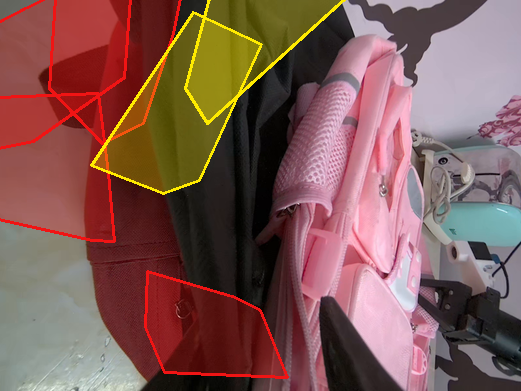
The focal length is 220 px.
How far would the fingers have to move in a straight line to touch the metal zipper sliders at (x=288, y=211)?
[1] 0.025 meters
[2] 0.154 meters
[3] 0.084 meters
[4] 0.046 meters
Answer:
[4] 0.046 meters
